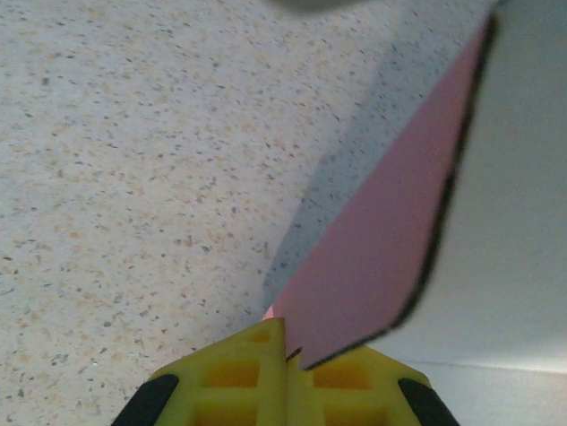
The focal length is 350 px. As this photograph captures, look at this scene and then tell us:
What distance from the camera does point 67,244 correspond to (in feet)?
0.548

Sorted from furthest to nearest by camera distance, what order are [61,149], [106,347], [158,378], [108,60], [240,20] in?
[240,20], [108,60], [61,149], [106,347], [158,378]

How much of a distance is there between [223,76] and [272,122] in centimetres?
4.3

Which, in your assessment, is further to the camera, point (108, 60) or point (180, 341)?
point (108, 60)

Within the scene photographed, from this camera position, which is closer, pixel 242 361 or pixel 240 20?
pixel 242 361

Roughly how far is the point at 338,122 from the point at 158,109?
109mm

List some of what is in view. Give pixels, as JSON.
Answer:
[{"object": "paper box", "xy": [382, 239]}]

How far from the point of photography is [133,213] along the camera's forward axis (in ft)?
0.584

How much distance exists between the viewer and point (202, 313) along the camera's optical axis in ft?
0.556

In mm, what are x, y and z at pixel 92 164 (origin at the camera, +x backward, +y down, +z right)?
(-182, -25, -100)

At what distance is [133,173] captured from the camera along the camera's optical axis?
18.5 centimetres

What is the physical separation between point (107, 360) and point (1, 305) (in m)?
0.053

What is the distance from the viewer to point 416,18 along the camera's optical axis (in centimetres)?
27.3

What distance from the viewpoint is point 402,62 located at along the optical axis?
0.254 meters

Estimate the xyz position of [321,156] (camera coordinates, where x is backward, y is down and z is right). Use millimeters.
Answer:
(-213, -34, 23)

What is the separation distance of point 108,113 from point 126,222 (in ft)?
0.215

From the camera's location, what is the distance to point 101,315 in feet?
0.525

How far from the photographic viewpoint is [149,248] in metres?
0.174
